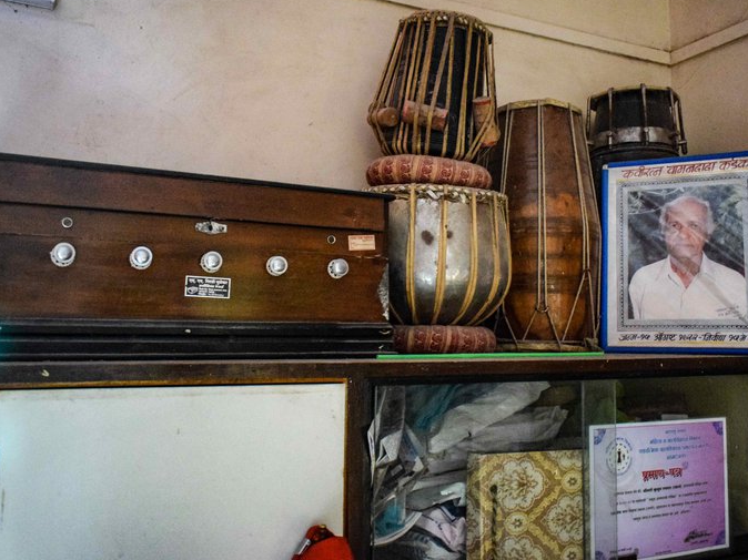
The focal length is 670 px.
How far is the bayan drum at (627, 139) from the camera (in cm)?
196.3
